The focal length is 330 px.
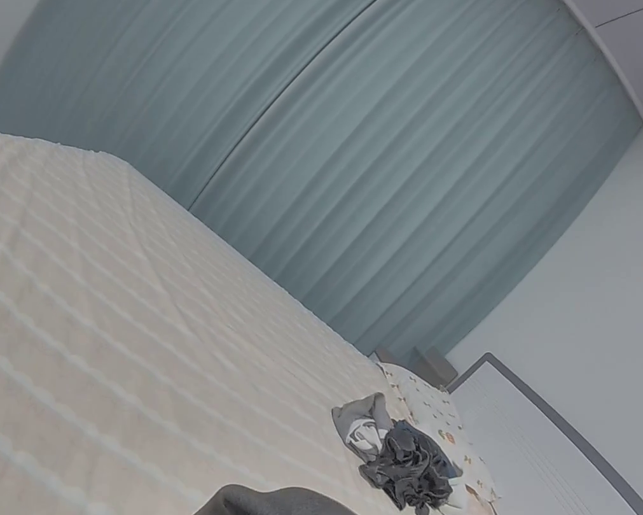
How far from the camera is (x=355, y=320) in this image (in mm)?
1875

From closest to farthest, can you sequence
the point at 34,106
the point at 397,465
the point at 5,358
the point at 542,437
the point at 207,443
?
the point at 5,358 < the point at 207,443 < the point at 397,465 < the point at 542,437 < the point at 34,106

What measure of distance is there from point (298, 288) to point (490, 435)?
3.970 feet

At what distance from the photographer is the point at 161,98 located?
5.248 feet

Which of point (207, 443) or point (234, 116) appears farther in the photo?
point (234, 116)

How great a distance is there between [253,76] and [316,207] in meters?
0.751

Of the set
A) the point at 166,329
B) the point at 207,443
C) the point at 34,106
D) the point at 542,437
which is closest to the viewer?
the point at 207,443

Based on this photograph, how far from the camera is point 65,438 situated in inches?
8.95

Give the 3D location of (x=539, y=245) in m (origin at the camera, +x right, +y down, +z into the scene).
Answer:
(1.346, -0.133, 1.905)

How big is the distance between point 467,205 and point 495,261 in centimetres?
38.2

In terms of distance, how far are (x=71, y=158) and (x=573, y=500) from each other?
6.445 ft

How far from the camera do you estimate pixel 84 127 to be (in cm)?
157.1

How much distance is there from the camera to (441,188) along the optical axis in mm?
1802

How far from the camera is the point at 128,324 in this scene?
1.505ft

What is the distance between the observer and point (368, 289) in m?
1.855

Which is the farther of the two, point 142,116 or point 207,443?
point 142,116

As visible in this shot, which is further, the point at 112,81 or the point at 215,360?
the point at 112,81

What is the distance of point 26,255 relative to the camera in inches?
15.51

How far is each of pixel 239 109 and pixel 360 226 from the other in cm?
86.8

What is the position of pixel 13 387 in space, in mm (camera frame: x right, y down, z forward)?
(-306, 110, 226)

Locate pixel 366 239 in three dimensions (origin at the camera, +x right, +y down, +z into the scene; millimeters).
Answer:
(242, -99, 1811)

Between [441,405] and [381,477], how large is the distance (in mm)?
946

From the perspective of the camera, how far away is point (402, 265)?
6.074ft
